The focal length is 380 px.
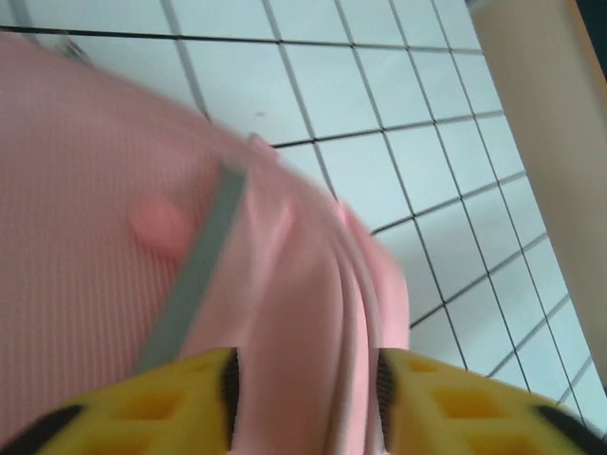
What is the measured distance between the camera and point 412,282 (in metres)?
0.384

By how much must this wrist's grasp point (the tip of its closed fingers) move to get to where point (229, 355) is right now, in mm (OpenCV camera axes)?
(-18, -6, -10)

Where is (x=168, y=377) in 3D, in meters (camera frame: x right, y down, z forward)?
(-0.026, 0.029, 0.074)

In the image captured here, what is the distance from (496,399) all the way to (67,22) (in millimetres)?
317

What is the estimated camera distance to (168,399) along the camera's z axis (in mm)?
71

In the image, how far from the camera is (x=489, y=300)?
454 mm

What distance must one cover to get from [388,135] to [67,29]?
0.302 meters

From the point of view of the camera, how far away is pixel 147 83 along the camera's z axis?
27.3 cm

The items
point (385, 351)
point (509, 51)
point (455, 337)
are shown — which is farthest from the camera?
point (509, 51)

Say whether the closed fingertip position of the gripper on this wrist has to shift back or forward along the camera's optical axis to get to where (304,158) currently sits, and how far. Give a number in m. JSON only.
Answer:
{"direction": "forward", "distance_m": 0.246}

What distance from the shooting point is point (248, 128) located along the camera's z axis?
0.313 meters

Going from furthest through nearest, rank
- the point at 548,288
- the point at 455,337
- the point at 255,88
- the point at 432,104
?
the point at 548,288 → the point at 432,104 → the point at 455,337 → the point at 255,88

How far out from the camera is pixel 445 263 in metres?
0.421

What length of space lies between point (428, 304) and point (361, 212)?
12.2 cm

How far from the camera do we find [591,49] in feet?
1.784

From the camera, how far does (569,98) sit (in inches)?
22.53

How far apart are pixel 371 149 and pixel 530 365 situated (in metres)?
0.348

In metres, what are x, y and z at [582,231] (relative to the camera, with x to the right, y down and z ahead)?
(0.448, 0.003, 0.592)

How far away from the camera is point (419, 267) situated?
39.5cm

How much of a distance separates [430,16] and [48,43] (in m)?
0.471

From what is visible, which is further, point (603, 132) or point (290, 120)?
point (603, 132)

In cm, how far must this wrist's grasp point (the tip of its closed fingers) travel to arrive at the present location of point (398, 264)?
29.8

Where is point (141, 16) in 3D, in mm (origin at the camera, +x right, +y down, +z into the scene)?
(-121, -161, 281)

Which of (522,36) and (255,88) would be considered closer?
(255,88)

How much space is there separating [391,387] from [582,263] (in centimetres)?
67.7

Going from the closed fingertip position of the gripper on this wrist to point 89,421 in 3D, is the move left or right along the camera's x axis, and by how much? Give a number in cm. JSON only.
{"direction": "left", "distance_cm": 3.5}

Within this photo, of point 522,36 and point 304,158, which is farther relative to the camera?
point 522,36
